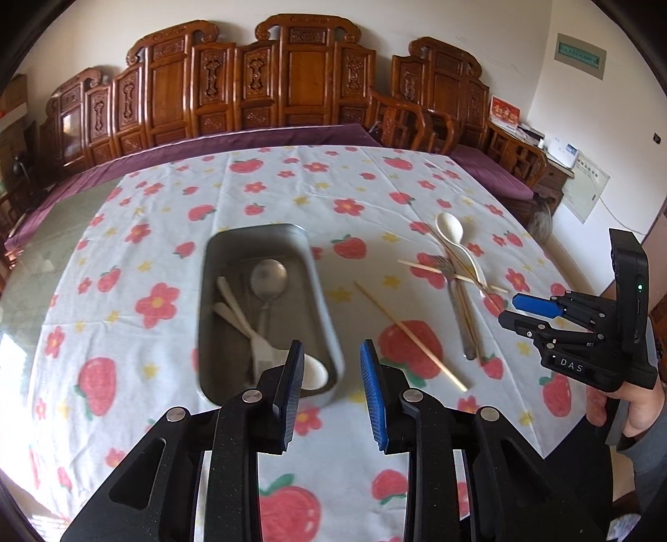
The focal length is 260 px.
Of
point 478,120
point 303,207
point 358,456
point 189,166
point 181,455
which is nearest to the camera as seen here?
point 181,455

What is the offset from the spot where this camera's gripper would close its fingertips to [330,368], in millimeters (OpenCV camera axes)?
(-2, 49, 114)

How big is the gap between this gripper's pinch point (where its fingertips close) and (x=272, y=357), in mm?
123

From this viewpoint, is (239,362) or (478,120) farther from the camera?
(478,120)

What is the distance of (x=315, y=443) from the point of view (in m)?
0.200

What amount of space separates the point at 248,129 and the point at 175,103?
1.420 feet

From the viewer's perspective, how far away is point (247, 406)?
2.92 inches

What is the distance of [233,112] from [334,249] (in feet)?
3.594

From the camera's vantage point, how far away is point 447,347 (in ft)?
0.907

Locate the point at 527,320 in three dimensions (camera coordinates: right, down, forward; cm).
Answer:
(17.6, 3.4, 18.3)

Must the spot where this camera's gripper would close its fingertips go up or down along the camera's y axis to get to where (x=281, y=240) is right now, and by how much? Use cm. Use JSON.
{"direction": "up", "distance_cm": 9.0}

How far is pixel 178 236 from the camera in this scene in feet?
1.160

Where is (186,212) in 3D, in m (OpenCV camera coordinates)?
(-0.263, -0.127, 0.394)

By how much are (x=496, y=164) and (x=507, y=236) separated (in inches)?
39.16

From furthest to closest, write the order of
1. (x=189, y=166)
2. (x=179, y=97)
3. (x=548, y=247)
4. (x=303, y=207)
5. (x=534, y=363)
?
1. (x=548, y=247)
2. (x=179, y=97)
3. (x=189, y=166)
4. (x=303, y=207)
5. (x=534, y=363)

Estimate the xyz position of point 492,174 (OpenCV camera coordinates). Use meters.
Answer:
(0.724, -0.495, 0.925)

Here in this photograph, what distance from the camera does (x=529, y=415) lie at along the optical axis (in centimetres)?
21.8

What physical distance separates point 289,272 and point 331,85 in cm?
117.1

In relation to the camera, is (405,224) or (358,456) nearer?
(358,456)

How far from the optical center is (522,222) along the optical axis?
1.089m

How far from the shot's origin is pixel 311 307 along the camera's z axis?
29.3cm

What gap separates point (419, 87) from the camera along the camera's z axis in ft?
3.443

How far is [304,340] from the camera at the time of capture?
0.876 feet

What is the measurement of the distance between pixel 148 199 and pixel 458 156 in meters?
1.226

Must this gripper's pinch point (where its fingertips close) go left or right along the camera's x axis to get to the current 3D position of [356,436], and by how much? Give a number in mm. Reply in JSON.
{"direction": "right", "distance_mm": 22}

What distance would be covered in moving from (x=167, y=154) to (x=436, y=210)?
1087 millimetres

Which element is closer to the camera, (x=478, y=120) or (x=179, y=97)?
(x=179, y=97)
